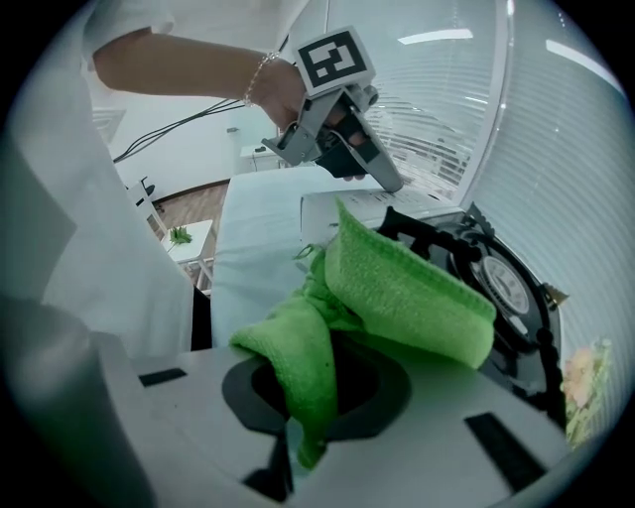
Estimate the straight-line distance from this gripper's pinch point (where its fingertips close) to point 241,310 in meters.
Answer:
0.084

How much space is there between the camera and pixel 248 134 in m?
2.139

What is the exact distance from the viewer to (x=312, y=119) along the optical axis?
11.7cm

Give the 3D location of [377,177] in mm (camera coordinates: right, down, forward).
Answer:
(68, -90, 158)

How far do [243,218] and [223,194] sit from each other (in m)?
2.653

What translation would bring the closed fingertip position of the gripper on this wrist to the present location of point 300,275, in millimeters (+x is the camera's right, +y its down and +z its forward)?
(-17, -27, 74)

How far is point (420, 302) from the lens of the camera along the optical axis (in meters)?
0.068

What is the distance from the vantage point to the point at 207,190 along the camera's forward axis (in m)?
2.406

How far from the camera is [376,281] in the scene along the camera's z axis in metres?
0.079

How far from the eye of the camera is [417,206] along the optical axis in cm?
15.4

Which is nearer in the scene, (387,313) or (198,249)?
(387,313)

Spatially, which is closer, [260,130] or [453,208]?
[453,208]

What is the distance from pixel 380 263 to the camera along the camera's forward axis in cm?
7.9

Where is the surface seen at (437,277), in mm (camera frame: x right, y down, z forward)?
(61, 12, 66)

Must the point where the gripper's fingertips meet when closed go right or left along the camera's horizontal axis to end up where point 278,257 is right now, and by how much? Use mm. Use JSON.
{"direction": "left", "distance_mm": 49}

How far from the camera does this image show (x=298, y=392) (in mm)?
60

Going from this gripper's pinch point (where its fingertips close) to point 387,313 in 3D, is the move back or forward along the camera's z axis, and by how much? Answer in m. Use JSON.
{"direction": "back", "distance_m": 0.031}

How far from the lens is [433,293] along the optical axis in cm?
6.7

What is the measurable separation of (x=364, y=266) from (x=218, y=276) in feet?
0.588

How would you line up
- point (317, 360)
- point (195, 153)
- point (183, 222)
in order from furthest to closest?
point (195, 153), point (183, 222), point (317, 360)

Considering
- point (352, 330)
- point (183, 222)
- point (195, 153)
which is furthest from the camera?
point (195, 153)

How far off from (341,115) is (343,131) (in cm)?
1.6

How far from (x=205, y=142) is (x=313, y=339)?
11.289 feet

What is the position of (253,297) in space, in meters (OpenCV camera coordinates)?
(-0.073, 0.048, 0.155)

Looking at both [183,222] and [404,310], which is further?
[183,222]

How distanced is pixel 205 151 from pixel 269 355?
3445mm

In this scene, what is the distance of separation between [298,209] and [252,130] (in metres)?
3.037
